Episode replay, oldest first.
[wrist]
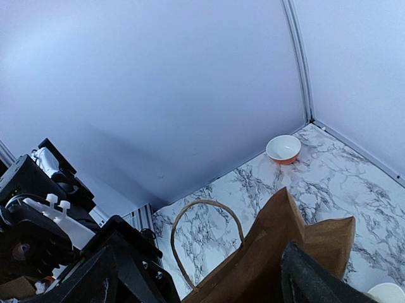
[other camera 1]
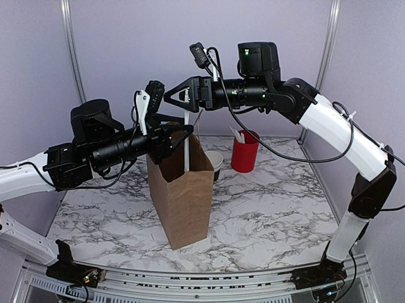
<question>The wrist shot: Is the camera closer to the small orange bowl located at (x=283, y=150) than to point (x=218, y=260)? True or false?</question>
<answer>false</answer>
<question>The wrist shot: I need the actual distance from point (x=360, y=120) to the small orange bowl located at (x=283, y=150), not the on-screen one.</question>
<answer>0.286 m</answer>
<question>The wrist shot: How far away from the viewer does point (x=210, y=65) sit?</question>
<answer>0.619 m</answer>
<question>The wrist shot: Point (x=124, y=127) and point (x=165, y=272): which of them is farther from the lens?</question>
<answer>point (x=124, y=127)</answer>
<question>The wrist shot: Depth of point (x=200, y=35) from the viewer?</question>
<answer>0.565 m</answer>
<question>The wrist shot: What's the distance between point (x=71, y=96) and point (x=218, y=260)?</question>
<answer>0.606 m</answer>
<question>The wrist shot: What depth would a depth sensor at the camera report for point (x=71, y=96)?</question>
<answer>0.534 m</answer>
